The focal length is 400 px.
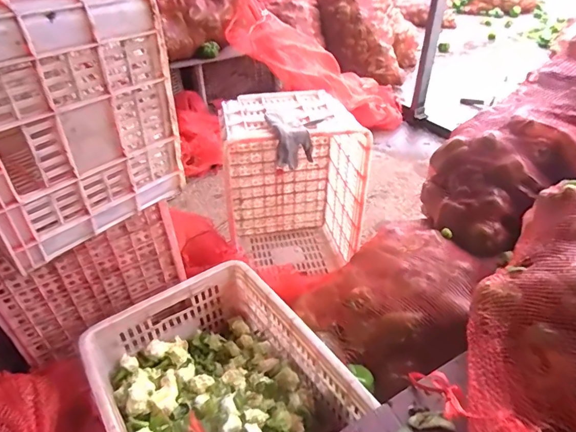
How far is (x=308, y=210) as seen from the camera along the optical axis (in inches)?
53.55

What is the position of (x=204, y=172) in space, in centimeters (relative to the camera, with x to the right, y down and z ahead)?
(-35.5, -18.6, 169.7)

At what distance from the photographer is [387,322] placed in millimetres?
780

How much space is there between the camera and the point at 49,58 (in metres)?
0.46

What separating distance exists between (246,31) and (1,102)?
1.59 metres

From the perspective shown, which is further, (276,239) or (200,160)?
(200,160)

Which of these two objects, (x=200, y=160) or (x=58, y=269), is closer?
(x=58, y=269)

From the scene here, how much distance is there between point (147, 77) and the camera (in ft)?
1.91

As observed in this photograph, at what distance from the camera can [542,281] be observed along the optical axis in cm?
54.6

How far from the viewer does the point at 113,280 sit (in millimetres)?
820

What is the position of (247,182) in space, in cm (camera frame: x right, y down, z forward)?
(-12.7, -10.4, 124.0)

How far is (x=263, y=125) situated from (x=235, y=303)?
432mm

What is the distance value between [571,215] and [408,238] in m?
0.34

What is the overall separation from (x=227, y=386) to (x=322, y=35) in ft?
6.84

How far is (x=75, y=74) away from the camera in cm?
49.5

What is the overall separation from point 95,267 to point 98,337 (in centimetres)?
13.3

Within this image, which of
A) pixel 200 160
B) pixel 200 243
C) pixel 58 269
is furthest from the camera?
pixel 200 160

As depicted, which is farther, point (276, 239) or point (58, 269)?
point (276, 239)

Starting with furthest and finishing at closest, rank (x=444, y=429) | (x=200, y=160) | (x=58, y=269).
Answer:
(x=200, y=160) > (x=58, y=269) > (x=444, y=429)

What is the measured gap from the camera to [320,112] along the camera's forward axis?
1031mm

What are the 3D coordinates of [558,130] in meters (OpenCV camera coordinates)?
(0.560, -0.176, 0.824)

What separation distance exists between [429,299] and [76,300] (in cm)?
69.8

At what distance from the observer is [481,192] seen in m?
0.85
